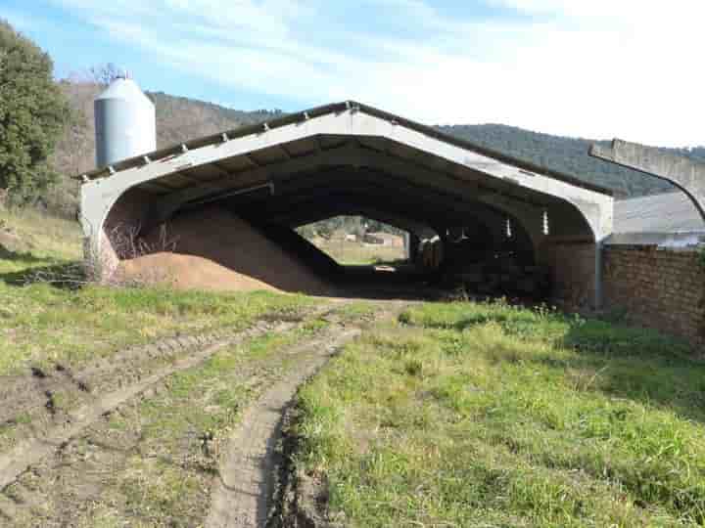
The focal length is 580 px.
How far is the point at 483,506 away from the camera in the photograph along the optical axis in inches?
146

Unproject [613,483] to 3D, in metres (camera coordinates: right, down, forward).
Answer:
(1.76, 1.48, 3.94)

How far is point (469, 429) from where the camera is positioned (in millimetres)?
5051

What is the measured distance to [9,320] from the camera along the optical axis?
10.2 m

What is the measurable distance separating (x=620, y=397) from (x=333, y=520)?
379 cm

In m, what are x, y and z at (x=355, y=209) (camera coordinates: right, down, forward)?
(0.18, -2.83, 30.39)

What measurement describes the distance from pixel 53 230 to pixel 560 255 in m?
30.3

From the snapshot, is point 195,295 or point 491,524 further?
point 195,295

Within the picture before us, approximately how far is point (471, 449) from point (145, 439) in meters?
2.92

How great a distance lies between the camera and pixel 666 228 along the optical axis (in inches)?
453

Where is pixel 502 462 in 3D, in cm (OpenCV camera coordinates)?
(111, 147, 430)

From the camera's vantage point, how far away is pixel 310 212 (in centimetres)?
2912

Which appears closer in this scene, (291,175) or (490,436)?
(490,436)

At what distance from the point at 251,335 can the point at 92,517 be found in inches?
240

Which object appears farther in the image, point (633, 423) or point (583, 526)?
point (633, 423)

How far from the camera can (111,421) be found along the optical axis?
5750mm

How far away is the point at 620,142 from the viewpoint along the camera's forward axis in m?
8.98

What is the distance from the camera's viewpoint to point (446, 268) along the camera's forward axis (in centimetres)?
2597

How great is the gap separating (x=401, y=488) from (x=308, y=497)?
0.64 m

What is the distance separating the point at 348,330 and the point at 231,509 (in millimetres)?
6534

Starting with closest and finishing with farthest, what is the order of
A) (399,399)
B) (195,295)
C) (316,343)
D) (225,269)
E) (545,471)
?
(545,471) < (399,399) < (316,343) < (195,295) < (225,269)

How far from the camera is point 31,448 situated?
517 centimetres

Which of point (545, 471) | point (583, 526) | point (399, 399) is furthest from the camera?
point (399, 399)
